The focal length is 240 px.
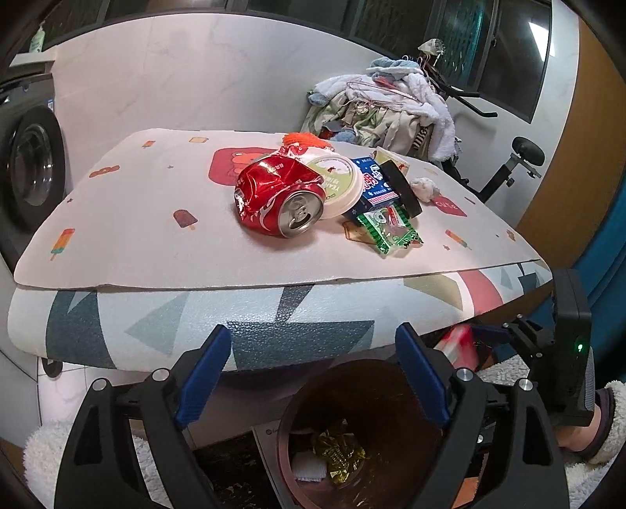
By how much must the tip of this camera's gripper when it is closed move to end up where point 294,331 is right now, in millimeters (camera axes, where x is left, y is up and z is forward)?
(12, -19, 46)

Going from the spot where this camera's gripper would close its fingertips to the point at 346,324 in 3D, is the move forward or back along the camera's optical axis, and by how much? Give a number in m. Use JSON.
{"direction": "forward", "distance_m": 0.061}

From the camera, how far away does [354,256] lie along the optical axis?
0.248 meters

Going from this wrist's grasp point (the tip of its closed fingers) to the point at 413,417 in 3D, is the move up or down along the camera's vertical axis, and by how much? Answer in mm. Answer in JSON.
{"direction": "down", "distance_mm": 238}

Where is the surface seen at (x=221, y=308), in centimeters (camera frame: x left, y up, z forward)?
(6.9, -3.7, 17.3)

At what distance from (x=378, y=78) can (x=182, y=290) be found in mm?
1351

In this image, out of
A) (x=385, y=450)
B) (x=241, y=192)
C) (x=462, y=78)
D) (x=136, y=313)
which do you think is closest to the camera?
(x=136, y=313)

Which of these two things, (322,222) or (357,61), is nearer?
(322,222)

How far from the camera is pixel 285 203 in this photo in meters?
0.212

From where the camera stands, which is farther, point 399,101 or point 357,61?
point 357,61

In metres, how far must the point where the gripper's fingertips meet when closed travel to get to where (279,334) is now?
0.052

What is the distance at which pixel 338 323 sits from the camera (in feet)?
0.624

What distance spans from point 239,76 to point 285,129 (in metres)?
0.409

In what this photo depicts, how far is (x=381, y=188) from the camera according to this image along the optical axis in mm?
290

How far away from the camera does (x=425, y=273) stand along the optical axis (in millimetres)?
255

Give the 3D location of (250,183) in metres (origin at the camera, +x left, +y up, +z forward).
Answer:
(0.067, 0.084, 0.249)

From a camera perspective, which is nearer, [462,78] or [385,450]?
[385,450]

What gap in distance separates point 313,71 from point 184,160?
1097 mm

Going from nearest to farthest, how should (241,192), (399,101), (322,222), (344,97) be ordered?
(241,192) < (322,222) < (399,101) < (344,97)

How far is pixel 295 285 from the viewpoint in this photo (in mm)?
205

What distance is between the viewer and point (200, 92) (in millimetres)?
835

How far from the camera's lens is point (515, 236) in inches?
17.86

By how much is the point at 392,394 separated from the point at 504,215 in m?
1.369

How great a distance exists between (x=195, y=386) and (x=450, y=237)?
383 millimetres

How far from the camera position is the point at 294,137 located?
445 millimetres

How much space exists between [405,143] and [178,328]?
1.011m

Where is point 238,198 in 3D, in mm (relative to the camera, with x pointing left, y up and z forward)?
(81, 69, 254)
